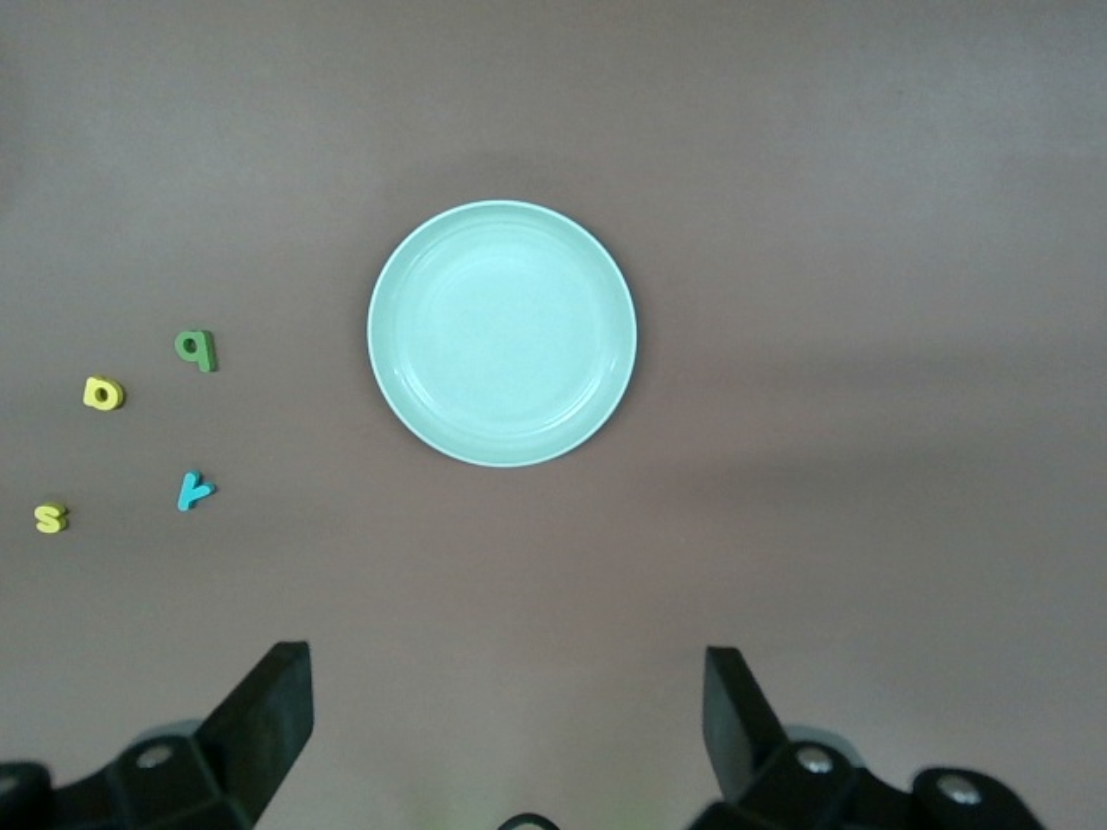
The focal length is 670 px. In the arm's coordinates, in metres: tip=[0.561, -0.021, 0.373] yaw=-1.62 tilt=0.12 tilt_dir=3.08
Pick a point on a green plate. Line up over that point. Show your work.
Green plate: at (502, 334)
Going straight down, the gripper lands at: (539, 381)
Offset right in the image ≈ -0.028 m
Offset up in the image ≈ 0.037 m
Image right, in the arm's axes = (cos(yaw), sin(yaw)) = (cos(-1.62), sin(-1.62)) = (-0.049, -0.999)
Image up, in the arm's axes = (-sin(yaw), cos(yaw)) = (0.999, -0.049)
Move = offset right × image right + offset up × image up = -0.028 × (-0.049, -0.999) + 0.037 × (0.999, -0.049) = (0.038, 0.026) m
Target = tip + move = (0.561, -0.021) + (0.038, 0.026) = (0.599, 0.005) m
Distance to move = √(0.038² + 0.026²) = 0.046 m
Lined up to begin with (within 0.02 m)? 0.046 ≥ 0.02, so no
